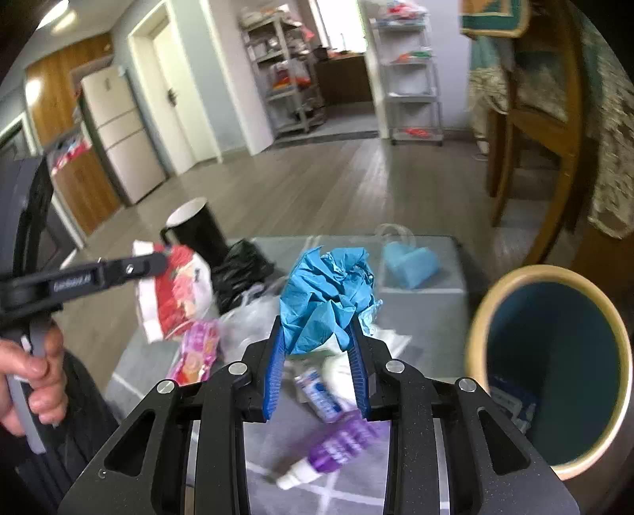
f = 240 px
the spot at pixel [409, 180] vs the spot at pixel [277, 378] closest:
spot at pixel [277, 378]
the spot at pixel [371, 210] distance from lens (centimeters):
86.9
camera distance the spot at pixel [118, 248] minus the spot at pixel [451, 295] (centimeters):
109.6
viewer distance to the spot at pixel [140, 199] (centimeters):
218.9
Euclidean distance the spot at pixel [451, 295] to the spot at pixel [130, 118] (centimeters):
316.4
